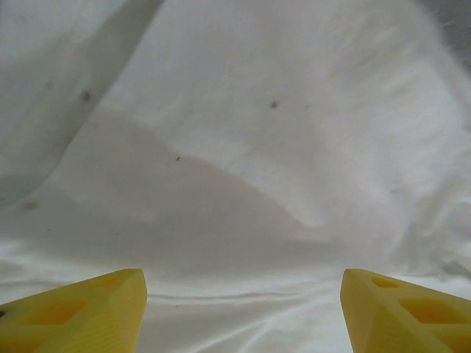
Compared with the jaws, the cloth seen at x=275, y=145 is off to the right.
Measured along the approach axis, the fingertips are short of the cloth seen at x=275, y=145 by 6.8 cm.
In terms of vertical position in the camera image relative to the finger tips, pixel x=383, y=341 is further down.
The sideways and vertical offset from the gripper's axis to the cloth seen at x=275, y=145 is 1.6 cm right and 2.4 cm up.
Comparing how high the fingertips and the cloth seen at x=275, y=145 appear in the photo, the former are lower.
